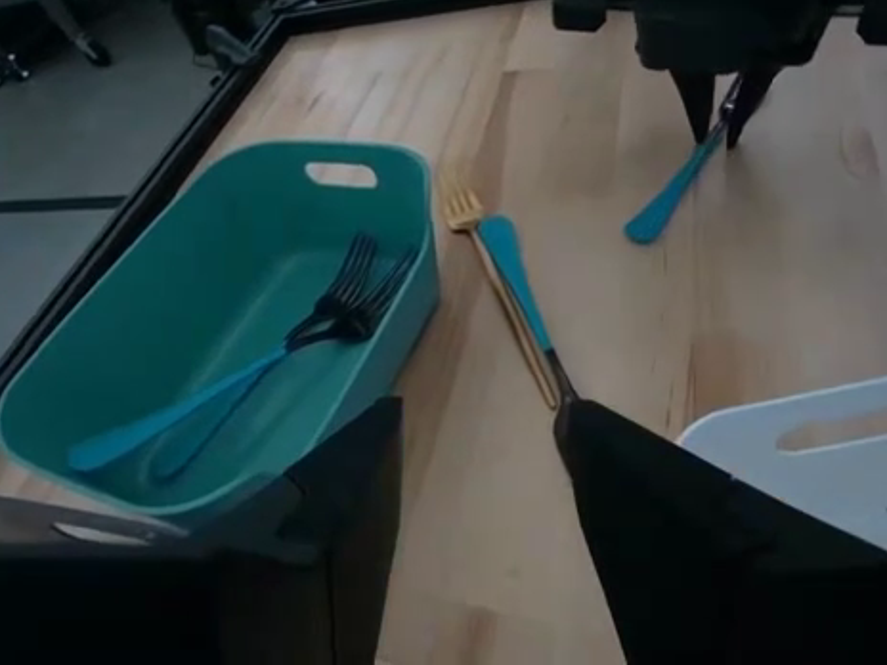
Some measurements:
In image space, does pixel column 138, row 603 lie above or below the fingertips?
below
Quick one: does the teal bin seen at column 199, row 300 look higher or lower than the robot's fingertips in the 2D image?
higher
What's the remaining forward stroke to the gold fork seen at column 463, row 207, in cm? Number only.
29.7
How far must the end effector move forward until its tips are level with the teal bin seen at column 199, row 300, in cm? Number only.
24.0
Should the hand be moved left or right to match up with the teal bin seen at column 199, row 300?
left
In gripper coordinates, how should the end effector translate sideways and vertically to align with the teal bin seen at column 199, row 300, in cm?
14.8 to the left, then 5.1 down
